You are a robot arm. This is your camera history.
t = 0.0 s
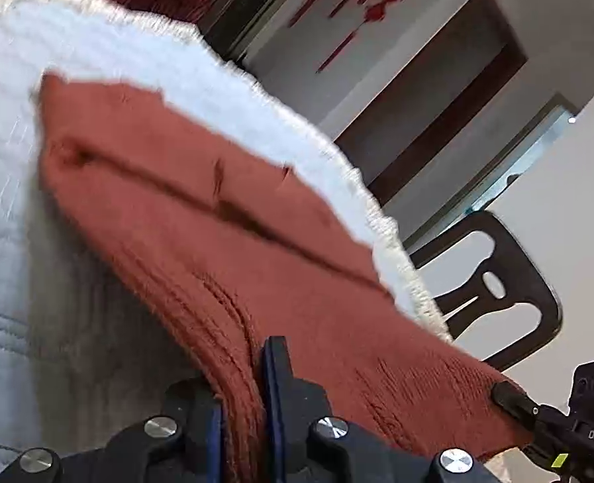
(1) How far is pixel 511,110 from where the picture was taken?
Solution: Roughly 275.7 centimeters
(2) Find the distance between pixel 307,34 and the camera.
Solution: Roughly 301.8 centimeters
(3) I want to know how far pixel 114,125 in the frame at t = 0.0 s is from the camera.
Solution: Roughly 24.9 centimeters
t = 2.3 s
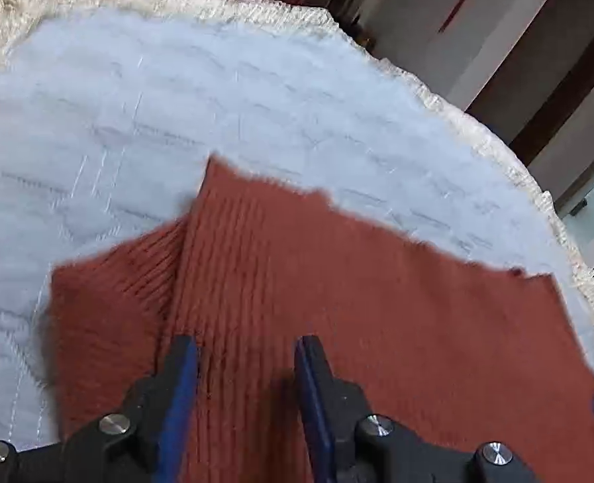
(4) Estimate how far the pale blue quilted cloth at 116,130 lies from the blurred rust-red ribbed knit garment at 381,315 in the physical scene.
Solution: Roughly 15.9 centimeters
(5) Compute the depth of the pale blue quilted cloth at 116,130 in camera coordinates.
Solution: Roughly 19.0 centimeters
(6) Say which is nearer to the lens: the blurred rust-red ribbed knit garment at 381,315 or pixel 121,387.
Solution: Pixel 121,387
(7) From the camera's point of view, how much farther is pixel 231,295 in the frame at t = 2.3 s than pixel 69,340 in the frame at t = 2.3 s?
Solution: Roughly 3.8 centimeters
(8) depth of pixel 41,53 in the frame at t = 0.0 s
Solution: Roughly 28.7 centimeters
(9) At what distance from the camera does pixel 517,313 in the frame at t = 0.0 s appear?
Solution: Roughly 88.8 centimeters
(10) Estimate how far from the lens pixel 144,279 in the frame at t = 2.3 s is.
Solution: Roughly 13.7 centimeters
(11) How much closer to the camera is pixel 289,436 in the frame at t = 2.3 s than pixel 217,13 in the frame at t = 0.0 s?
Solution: 94.4 centimeters
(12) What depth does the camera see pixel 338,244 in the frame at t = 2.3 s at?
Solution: Roughly 19.8 centimeters
